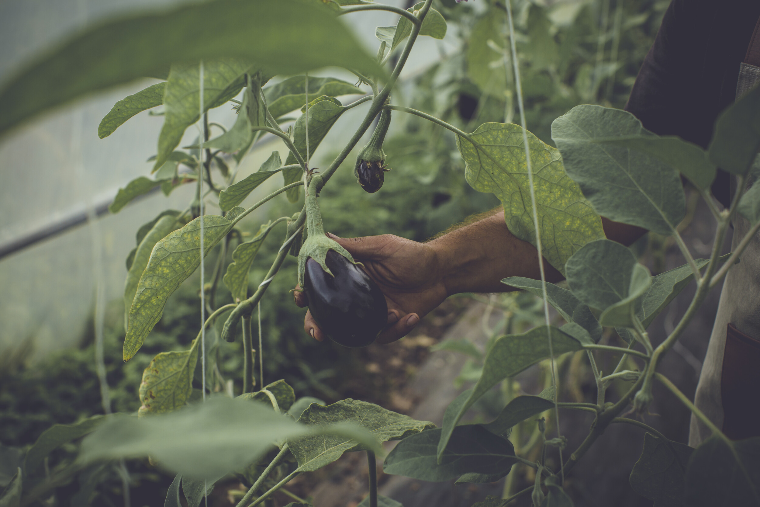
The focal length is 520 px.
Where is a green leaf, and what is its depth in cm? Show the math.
Location: (207, 435)
Endpoints: (82, 444), (365, 430)
Span in the image = sqrt((365 - 82)**2 + (444 - 430)**2) = 283 px
Physical span ~ 18.0 cm
Depth = focal length * physical span / span in the image = 520 * 18.0 / 283 = 33.1 cm
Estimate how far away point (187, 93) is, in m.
0.438
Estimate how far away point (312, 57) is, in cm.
32.0
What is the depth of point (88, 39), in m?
0.300
